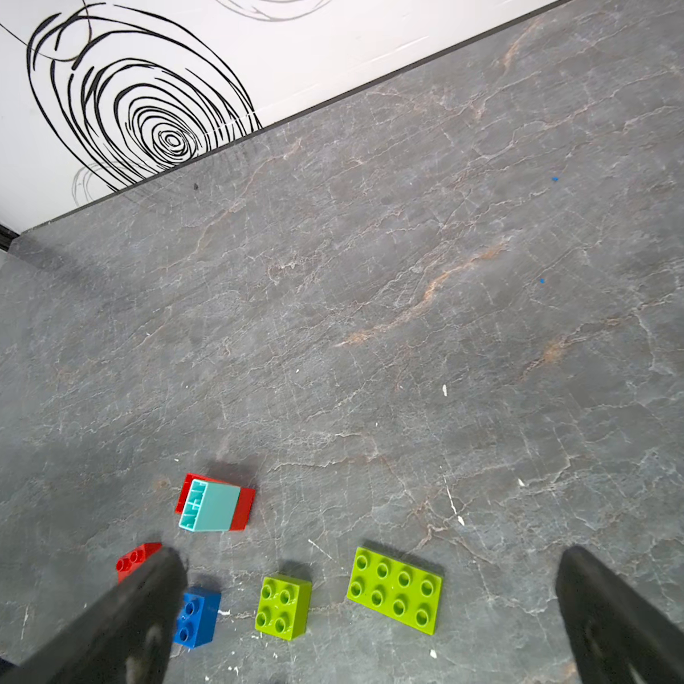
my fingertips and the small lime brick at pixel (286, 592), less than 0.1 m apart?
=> no
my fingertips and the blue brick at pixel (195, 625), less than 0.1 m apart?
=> no
